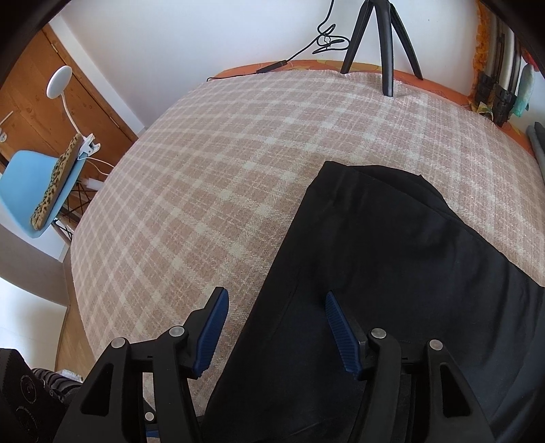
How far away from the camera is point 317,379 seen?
0.329 ft

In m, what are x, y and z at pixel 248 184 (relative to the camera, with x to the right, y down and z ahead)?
(-0.025, -0.049, 0.193)

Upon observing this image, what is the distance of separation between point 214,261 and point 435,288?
0.539 feet

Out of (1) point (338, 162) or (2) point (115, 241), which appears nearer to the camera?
(1) point (338, 162)

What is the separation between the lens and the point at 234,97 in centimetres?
30.4

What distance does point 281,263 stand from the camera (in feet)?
0.43

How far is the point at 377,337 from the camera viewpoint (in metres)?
0.07

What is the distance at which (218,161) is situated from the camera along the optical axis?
0.22m

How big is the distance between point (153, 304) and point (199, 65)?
0.71 m

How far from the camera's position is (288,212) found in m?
0.17

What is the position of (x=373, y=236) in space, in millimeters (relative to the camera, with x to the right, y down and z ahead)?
(62, 0, 121)

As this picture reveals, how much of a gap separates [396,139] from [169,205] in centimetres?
25.8

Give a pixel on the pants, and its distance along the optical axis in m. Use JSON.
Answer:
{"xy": [375, 255], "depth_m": 0.117}

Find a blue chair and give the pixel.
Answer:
[37,190]

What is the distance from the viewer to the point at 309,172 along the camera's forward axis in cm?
17.9

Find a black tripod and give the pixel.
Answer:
(385, 41)

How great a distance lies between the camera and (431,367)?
0.05 m

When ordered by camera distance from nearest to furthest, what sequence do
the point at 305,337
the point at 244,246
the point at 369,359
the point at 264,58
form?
the point at 369,359, the point at 305,337, the point at 244,246, the point at 264,58

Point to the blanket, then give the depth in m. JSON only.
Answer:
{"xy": [204, 170], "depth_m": 0.226}

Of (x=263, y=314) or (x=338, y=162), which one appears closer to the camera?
(x=263, y=314)

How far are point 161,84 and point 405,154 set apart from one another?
1.02 metres
